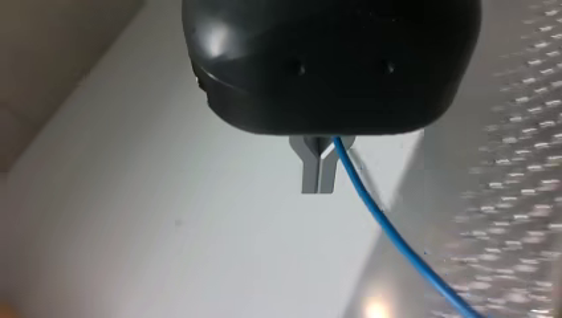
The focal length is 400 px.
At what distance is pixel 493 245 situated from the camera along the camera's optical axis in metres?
0.261

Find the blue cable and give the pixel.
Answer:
[386,225]

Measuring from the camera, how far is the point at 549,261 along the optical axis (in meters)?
0.243

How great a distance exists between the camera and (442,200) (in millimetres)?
291

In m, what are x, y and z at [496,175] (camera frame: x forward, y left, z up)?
(0.286, -0.149, -0.003)

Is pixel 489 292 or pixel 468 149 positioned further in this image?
pixel 468 149

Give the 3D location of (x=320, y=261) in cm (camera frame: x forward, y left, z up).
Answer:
(30.3, -2.6, -6.8)

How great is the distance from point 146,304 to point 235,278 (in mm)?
88

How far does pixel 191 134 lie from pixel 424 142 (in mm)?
255

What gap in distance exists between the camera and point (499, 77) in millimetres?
332

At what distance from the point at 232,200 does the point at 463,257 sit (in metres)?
0.200

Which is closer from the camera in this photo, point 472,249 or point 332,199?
point 472,249

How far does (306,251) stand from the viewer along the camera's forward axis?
1.025 ft

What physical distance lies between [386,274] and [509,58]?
8.33 inches

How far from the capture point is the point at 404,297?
0.265 m

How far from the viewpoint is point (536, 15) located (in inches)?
13.86

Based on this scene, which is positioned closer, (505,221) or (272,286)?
(505,221)

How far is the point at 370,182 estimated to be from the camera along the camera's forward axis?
12.77 inches
